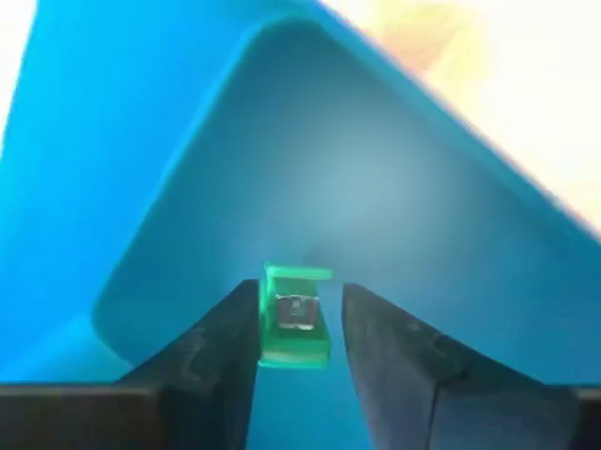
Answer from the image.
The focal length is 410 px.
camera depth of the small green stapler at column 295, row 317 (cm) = 10.1
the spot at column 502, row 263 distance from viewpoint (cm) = 12.0
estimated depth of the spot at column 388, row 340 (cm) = 7.6
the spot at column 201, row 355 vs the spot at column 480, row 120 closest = spot at column 201, row 355
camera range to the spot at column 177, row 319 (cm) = 16.7
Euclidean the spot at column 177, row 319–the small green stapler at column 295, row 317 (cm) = 8.4
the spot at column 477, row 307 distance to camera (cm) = 12.8
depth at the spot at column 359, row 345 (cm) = 9.1
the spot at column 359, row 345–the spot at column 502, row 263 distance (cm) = 5.5
